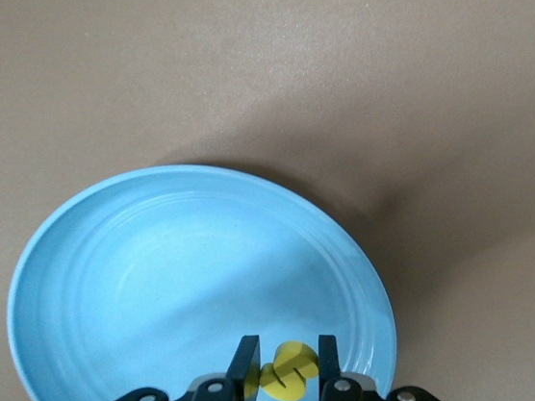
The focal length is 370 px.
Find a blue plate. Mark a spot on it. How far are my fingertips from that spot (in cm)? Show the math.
Where the fingertips would meet: pixel (287, 356), depth ≈ 16.4 cm
Blue plate: pixel (141, 283), depth ≈ 20.1 cm
Forward = object depth − fingertip depth = 20.1 − 16.4 = 3.7 cm
Right of the fingertips ≈ -8.1 cm
Down from the fingertips ≈ -2.6 cm
Straight-line distance = √(forward² + right² + down²) = √(3.7² + (-8.1)² + (-2.6)²) = 9.3 cm
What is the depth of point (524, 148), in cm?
18.6
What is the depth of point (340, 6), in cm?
16.8
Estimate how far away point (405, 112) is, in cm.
18.1
